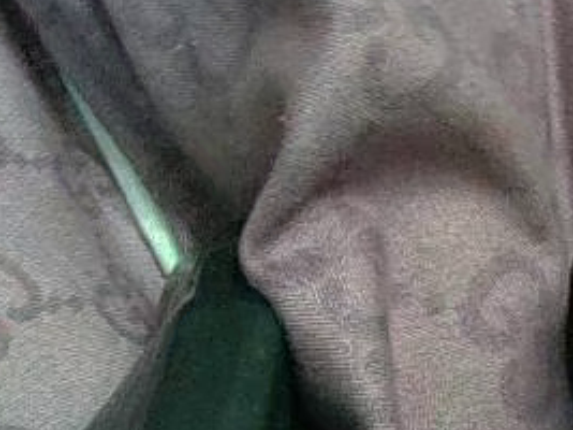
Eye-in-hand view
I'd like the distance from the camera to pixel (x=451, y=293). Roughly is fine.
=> 8 centimetres.
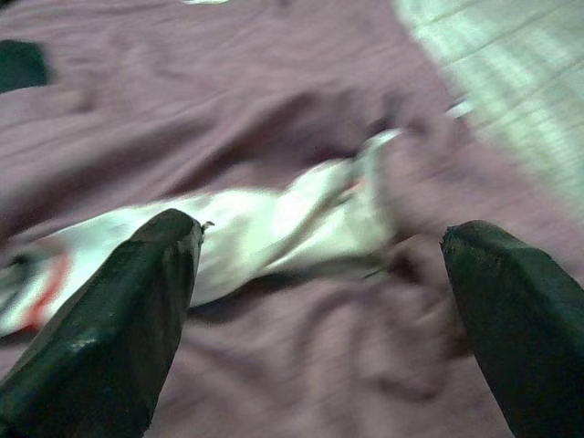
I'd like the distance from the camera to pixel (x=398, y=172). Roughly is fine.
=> 16 centimetres.
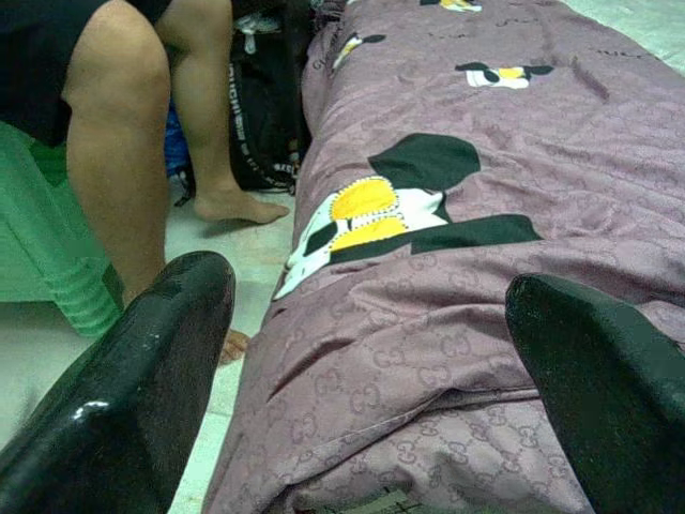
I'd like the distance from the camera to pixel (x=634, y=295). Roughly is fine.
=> 24 centimetres.
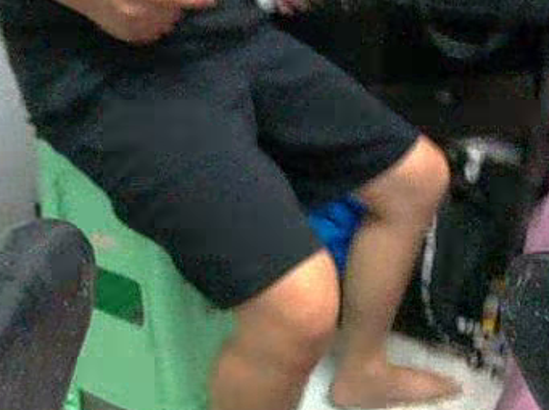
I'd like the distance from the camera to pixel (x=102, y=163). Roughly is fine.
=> 78 centimetres.
